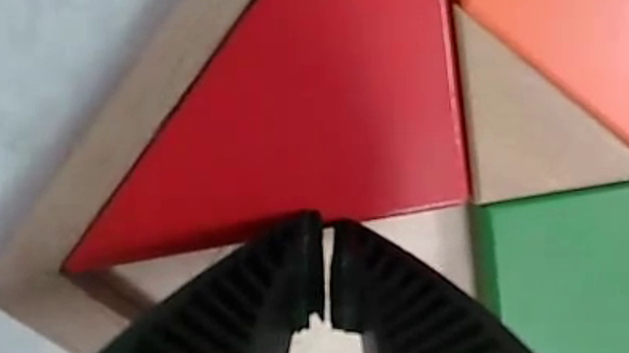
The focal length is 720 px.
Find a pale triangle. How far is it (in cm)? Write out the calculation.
Location: (531, 129)
Opposite edges: (473, 192), (556, 90)
Apparent size = √((556 − 473)² + (192 − 90)²) = 132 px
Real size ≈ 2.2 cm
Distance = focal length × real size / apparent size = 720 × 2.2 / 132 = 12.0 cm
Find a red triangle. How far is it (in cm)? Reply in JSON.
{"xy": [309, 97], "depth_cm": 11.9}
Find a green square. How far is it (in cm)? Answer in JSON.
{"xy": [578, 272], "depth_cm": 12.8}
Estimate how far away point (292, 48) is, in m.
0.118
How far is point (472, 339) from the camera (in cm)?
9.5
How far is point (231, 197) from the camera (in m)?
0.120
